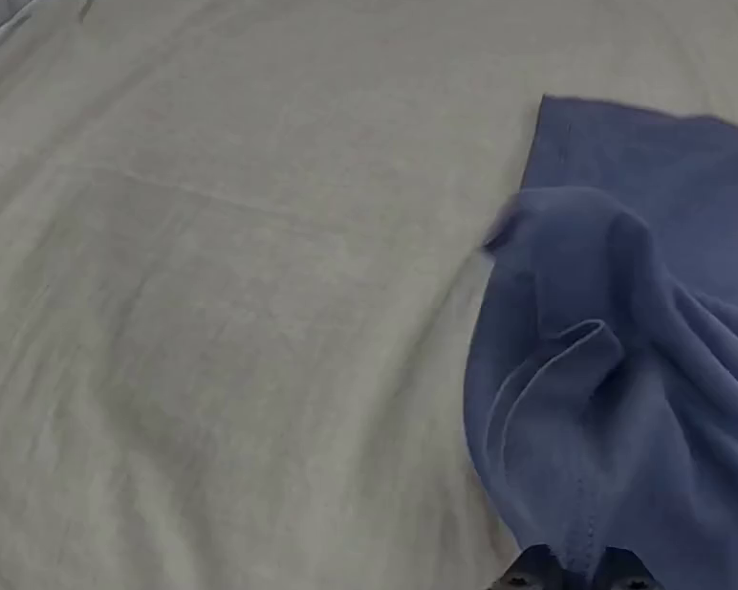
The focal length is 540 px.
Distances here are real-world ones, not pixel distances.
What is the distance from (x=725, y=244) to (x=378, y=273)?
15.7cm

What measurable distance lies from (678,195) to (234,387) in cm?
21.8

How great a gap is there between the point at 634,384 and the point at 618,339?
0.020m

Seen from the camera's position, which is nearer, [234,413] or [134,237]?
[234,413]

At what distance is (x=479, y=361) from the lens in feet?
0.652

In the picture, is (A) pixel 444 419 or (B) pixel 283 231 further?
(B) pixel 283 231

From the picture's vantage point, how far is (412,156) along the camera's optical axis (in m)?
0.279

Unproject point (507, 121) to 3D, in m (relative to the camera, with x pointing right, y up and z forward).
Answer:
(0.071, 0.096, 0.285)

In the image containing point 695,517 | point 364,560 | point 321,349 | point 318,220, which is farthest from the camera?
point 318,220

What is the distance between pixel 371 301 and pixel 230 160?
5.27 inches

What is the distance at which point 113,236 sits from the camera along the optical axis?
0.285 meters

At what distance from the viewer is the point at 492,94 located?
0.303m

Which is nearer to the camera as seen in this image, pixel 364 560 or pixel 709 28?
pixel 364 560

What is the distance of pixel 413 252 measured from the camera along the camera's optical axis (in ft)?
0.786

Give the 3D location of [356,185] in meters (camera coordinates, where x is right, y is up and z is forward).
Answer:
(-0.008, 0.053, 0.273)

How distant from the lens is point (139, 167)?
316 mm

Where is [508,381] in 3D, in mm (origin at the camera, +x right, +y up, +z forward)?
(49, -31, 188)

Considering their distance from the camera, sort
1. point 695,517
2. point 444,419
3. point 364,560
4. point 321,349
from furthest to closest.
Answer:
point 321,349 > point 444,419 > point 364,560 > point 695,517

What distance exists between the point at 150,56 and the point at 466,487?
40.6cm

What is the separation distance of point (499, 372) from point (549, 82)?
0.201 meters

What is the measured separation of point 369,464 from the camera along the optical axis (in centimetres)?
18.8

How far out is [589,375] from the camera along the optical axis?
7.04 inches

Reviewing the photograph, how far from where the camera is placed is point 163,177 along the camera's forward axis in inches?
12.03
